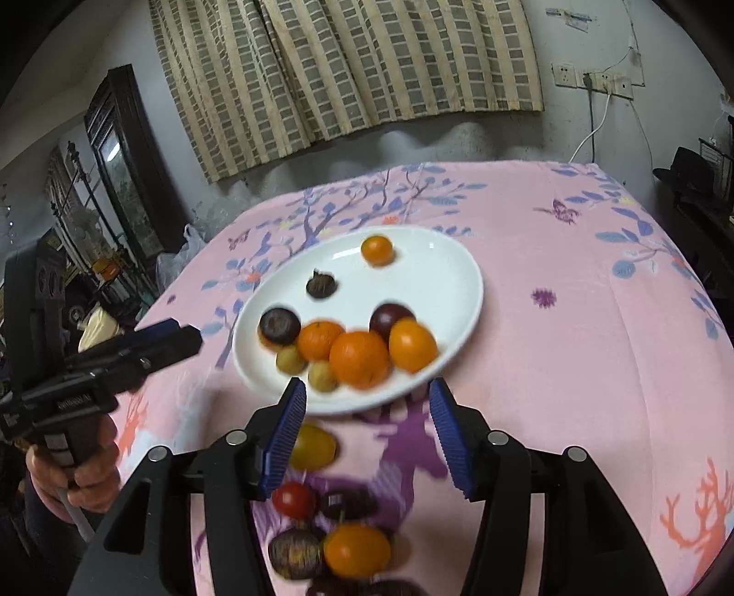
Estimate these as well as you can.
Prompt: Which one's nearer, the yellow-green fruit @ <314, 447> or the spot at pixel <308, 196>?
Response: the yellow-green fruit @ <314, 447>

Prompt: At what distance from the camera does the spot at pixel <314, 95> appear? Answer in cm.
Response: 68.4 centimetres

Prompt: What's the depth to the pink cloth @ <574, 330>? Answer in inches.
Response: 7.7 inches

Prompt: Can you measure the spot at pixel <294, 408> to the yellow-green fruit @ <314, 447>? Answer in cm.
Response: 9.2 centimetres

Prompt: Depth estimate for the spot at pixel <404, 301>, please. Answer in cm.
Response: 28.3 centimetres

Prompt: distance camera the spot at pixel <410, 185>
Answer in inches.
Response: 19.0 inches

